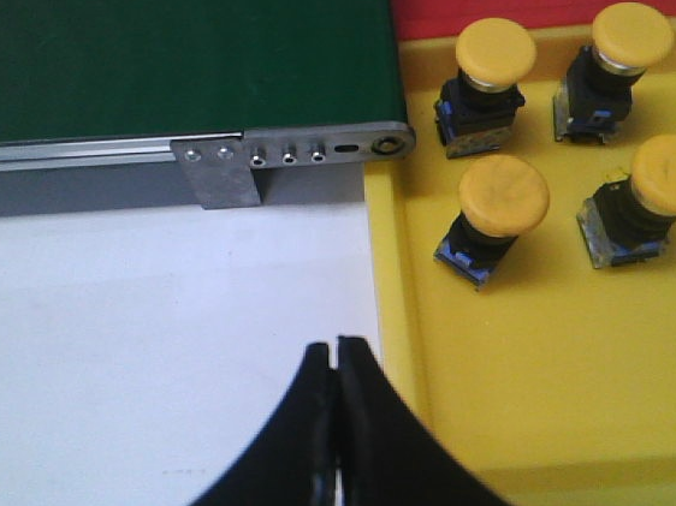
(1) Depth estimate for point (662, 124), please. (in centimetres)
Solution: 35.1 cm
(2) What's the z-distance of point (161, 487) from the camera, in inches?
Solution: 11.1 in
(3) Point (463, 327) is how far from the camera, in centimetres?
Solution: 30.6 cm
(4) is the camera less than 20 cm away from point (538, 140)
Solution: No
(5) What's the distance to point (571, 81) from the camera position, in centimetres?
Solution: 32.1 cm
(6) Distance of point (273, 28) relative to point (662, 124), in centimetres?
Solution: 23.3 cm
